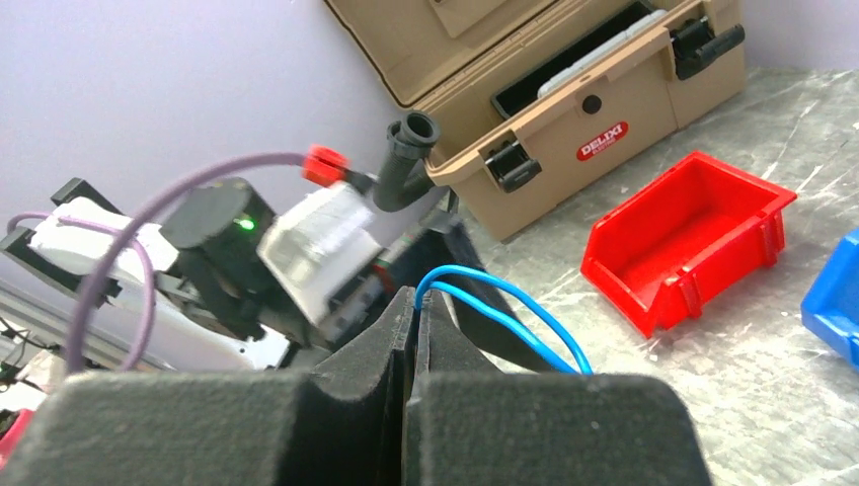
the red plastic bin at (x=693, y=232)_width	13.1 centimetres.
the red plastic bin at (x=693, y=232) z-depth	50.7 centimetres.
farther item, the blue bin at (x=831, y=303) vs the toolbox at (x=648, y=58)	The toolbox.
